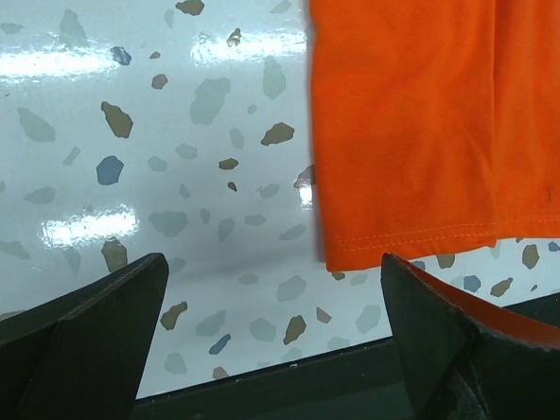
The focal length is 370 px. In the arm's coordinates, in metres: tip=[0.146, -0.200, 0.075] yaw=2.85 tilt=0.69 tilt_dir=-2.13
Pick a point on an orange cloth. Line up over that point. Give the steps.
Orange cloth: at (451, 74)
Where the gripper would land: (252, 224)
Offset right in the picture ≈ 0.113 m
Offset up in the picture ≈ 0.085 m
Picture right, in the arm's axes = (cos(yaw), sin(yaw)) = (cos(2.85), sin(2.85)) = (-0.958, 0.287)
Picture up, in the arm's axes = (-sin(yaw), cos(yaw)) = (-0.287, -0.958)
Move = offset right × picture right + offset up × picture up = 0.113 × (-0.958, 0.287) + 0.085 × (-0.287, -0.958) = (-0.133, -0.049) m
Goal = tip + move = (0.146, -0.200) + (-0.133, -0.049) = (0.013, -0.249) m
Distance to move = √((-0.133)² + (-0.049)²) = 0.142 m
Lined up before the move (within 0.02 m)? 0.142 ≥ 0.02, so no
